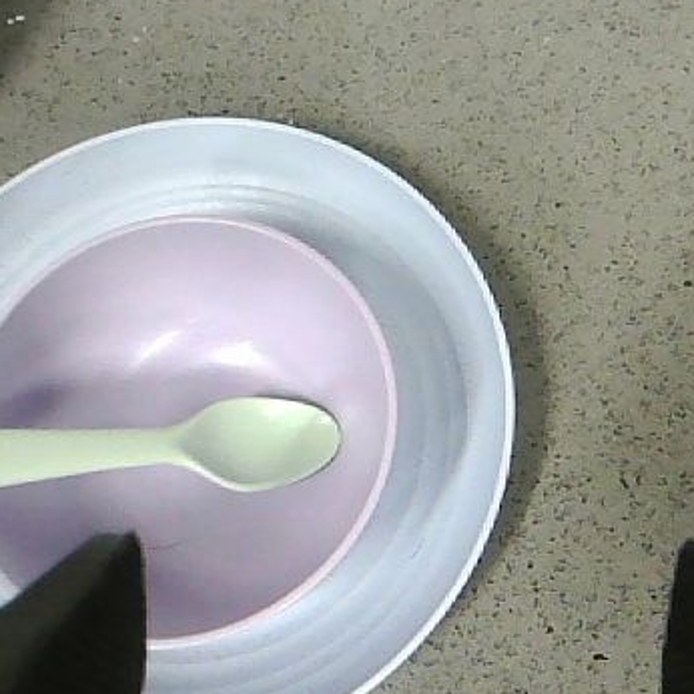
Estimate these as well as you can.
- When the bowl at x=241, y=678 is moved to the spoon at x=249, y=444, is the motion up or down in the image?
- up
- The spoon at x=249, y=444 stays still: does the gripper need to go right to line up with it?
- no
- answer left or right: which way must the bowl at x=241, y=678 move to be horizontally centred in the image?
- right
